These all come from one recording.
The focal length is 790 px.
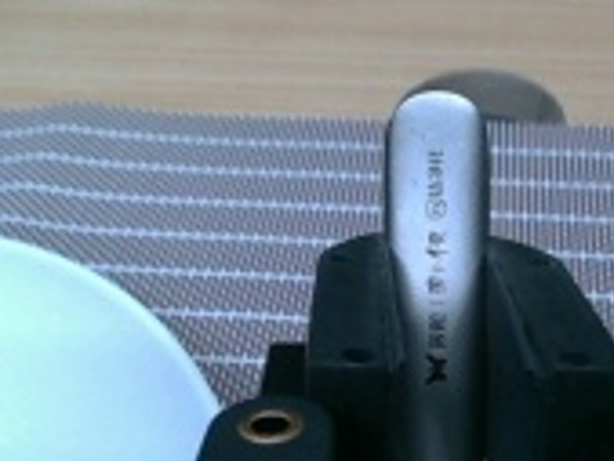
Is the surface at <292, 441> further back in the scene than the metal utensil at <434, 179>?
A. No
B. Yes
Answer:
A
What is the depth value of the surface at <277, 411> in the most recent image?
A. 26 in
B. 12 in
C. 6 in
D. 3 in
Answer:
D
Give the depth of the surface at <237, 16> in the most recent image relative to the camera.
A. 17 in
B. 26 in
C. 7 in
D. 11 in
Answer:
D
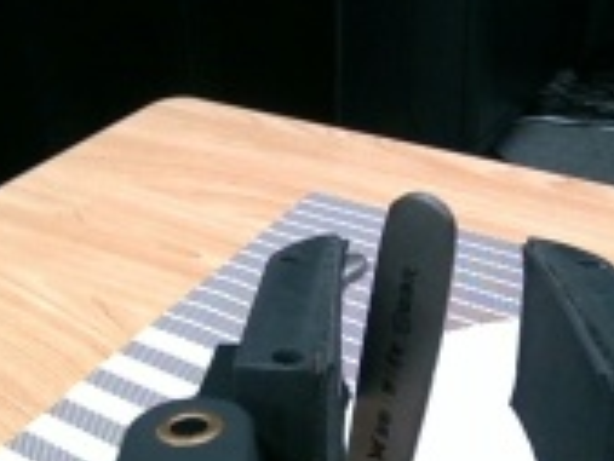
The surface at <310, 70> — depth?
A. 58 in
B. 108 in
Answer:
A
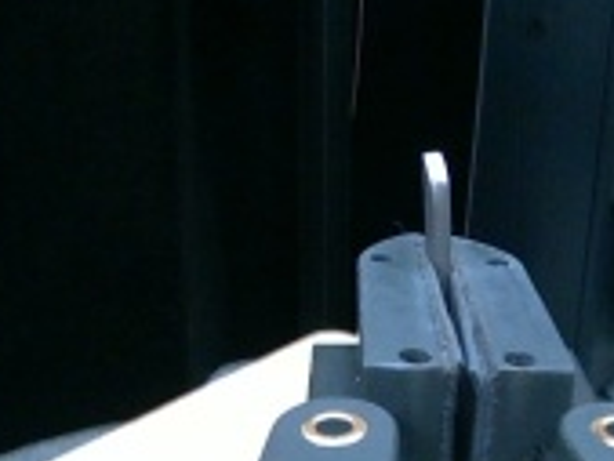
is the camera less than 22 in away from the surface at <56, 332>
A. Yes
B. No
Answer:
B
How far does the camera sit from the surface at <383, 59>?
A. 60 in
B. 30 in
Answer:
A
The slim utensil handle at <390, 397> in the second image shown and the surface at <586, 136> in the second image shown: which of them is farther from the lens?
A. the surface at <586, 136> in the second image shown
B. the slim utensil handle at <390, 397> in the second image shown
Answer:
A
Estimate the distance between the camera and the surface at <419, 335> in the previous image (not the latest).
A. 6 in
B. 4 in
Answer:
B
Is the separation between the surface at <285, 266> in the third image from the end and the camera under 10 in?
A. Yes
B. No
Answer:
A
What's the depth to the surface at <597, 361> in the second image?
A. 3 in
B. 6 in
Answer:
A
